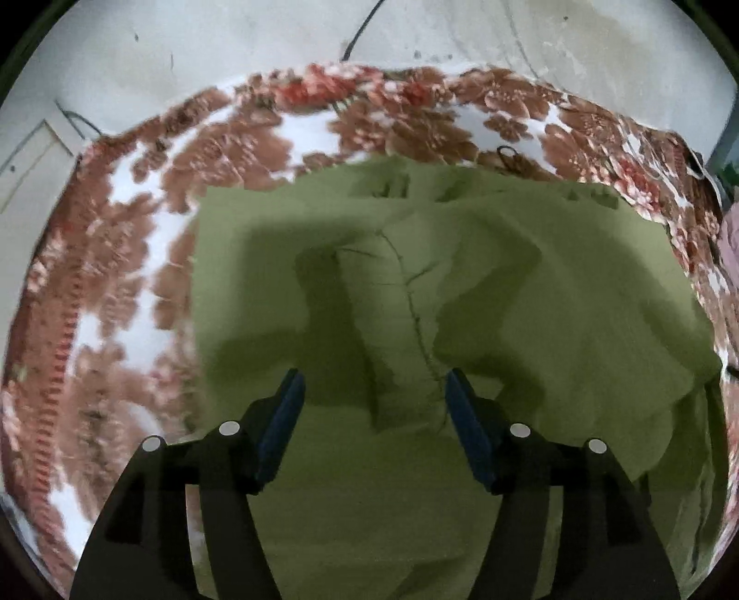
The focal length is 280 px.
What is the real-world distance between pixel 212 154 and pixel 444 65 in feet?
1.49

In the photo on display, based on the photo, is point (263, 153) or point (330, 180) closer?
point (330, 180)

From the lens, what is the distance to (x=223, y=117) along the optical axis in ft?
1.13

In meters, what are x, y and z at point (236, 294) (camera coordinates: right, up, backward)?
(-0.096, 0.007, -0.182)

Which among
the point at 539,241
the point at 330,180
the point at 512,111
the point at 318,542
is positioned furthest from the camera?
the point at 512,111

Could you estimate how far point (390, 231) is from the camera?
19.6 cm

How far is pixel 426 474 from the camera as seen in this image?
0.16 meters

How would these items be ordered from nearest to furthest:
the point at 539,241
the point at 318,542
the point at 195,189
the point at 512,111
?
the point at 318,542 → the point at 539,241 → the point at 195,189 → the point at 512,111

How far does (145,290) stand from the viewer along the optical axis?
231 mm

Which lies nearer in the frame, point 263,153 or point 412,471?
point 412,471

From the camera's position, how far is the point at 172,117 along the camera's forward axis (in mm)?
354

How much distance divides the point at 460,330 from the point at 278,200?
17.2cm

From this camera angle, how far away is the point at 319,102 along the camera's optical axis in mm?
351

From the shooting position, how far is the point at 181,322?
21.6 cm

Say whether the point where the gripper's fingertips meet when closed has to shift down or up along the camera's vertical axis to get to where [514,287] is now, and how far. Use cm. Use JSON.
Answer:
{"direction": "up", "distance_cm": 4.6}

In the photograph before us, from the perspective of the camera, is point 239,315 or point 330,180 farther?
point 330,180

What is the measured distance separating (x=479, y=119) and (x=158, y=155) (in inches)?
21.33

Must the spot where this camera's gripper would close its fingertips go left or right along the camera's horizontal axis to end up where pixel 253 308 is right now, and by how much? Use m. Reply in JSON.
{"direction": "left", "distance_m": 0.081}

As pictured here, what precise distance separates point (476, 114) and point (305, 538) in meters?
0.58

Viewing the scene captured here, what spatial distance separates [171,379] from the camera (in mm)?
191

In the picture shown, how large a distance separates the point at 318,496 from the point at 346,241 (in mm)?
177

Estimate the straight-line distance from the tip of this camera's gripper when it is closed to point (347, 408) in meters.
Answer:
0.06

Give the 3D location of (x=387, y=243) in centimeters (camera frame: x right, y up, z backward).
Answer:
(0.9, 4.3, -19.3)

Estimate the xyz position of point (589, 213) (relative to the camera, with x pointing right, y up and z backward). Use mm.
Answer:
(213, 89, -209)

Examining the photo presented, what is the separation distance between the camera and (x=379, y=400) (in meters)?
0.17

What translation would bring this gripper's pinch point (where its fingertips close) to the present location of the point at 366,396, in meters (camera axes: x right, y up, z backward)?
(-0.004, -0.025, -0.044)

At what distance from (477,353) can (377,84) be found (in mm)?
461
